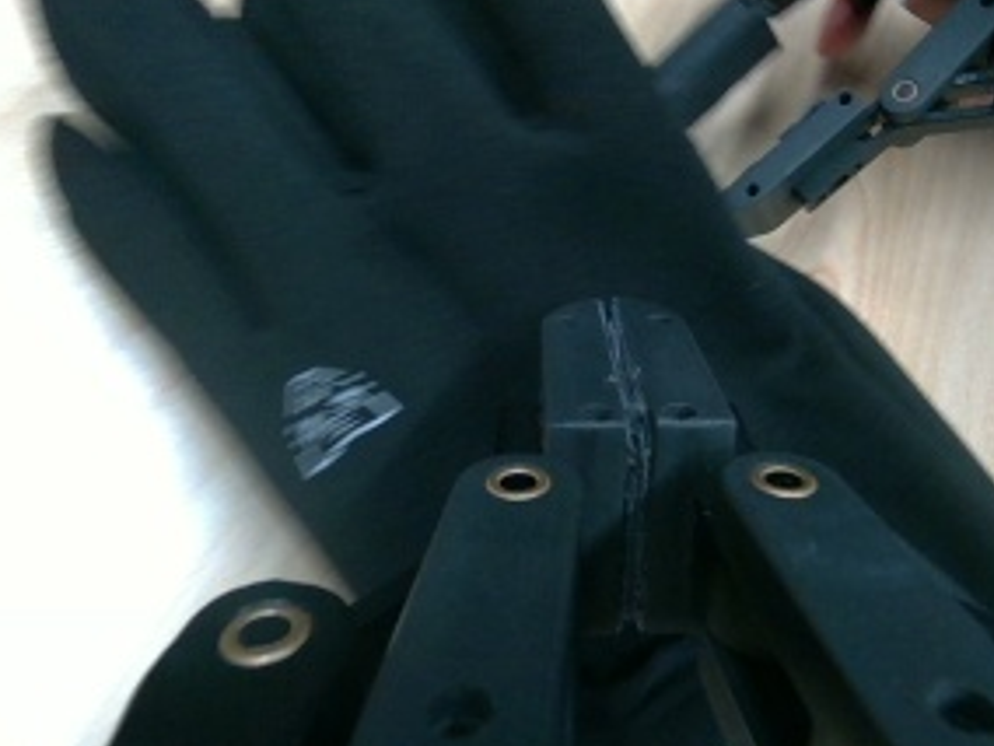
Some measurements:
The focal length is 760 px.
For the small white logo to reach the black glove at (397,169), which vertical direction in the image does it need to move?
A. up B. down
A

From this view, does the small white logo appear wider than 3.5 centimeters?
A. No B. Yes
A

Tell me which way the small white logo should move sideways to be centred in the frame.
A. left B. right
B

